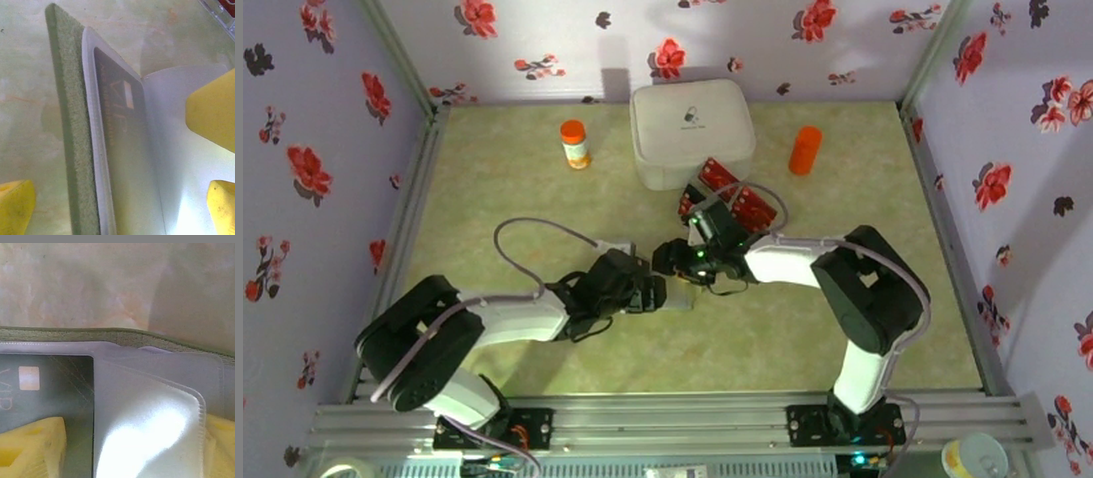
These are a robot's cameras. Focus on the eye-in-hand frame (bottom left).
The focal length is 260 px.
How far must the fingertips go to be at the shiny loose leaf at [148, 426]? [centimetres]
Close to 0.8 cm.
